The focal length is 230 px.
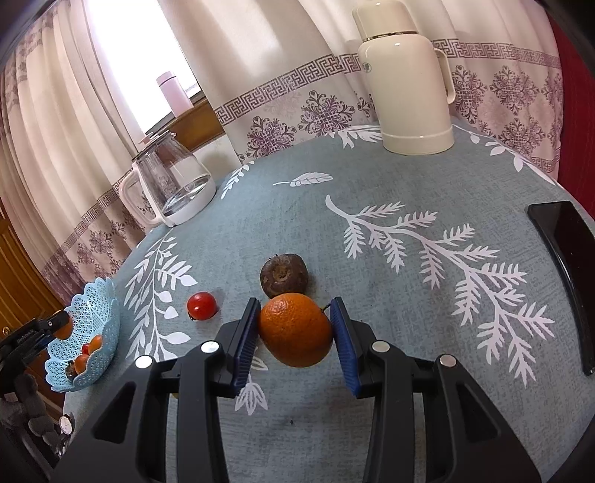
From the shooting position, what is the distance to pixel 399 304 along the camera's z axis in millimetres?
143

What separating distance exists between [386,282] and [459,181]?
0.527 feet

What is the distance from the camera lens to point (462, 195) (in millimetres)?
188

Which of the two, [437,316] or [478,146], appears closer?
[437,316]

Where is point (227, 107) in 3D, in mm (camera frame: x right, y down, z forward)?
(-162, -329, 457)

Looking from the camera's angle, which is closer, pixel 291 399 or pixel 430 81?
pixel 291 399

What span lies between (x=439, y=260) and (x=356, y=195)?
130 millimetres

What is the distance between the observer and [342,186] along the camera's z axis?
0.922 ft

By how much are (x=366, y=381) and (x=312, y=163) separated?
36.6cm

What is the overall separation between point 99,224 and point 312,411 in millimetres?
979

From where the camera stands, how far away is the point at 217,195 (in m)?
0.468

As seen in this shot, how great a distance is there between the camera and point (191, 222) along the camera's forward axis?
0.411 metres

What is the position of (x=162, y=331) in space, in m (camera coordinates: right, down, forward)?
(-0.154, 0.100, 0.219)

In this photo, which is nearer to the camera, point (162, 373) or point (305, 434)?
point (162, 373)

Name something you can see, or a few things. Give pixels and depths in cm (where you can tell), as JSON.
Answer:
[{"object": "basket", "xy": [99, 308]}, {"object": "glass kettle", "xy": [171, 186]}, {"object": "teal leaf-print tablecloth", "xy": [372, 238], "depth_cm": 19.7}, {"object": "black phone", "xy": [565, 271]}, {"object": "brown fruit", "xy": [283, 274], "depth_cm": 18.4}, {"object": "red tomato", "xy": [201, 305], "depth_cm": 20.0}]

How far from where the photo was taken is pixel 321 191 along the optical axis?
0.949ft

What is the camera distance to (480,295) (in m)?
0.116

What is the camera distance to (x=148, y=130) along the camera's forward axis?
27.04 inches
